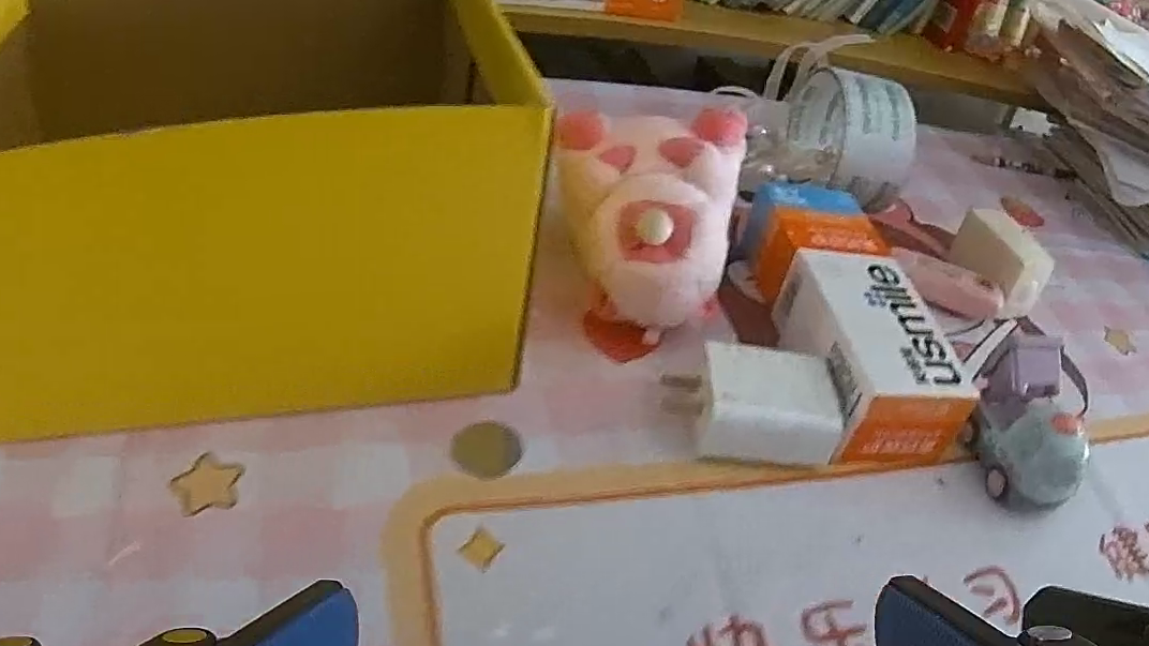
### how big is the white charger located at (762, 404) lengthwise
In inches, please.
~2.7 inches

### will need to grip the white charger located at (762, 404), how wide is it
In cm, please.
~4.5 centimetres

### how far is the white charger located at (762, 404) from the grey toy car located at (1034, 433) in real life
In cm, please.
~12.0 centimetres

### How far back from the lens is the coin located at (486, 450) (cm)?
~28.4 centimetres

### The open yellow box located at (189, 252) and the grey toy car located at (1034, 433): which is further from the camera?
The grey toy car

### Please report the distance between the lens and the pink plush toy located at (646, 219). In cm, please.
~30.0 centimetres

